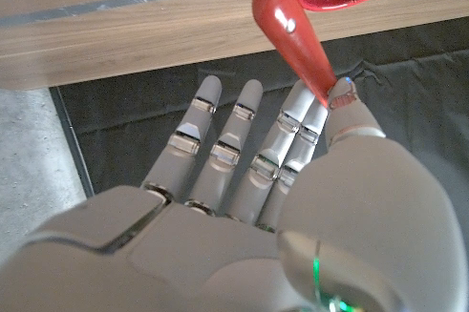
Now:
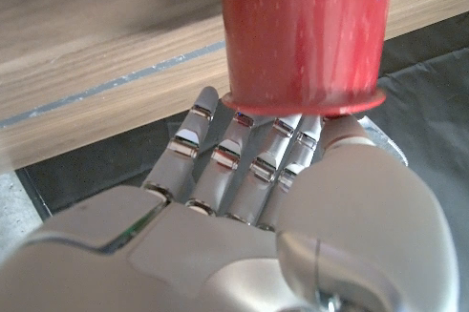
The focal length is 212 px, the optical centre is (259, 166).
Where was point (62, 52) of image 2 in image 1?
out of view
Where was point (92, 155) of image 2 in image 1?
[123, 87]
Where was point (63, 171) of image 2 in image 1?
[94, 98]
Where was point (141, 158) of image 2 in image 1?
[169, 99]
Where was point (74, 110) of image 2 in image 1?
[134, 16]
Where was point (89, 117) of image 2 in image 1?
[140, 33]
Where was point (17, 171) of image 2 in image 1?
[51, 89]
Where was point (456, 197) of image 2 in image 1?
[459, 189]
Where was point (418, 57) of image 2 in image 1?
[447, 47]
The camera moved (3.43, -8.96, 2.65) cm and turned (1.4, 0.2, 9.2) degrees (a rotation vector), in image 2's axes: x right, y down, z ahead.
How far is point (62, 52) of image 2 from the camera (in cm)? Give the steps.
Same point in image 1: out of view, so can't triangulate
Depth by eye ~ 16.3 cm
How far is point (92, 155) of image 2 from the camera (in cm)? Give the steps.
Same point in image 1: (123, 87)
Lens distortion: small, but non-square pixels can throw off triangulation
Depth by eye ~ 51.5 cm
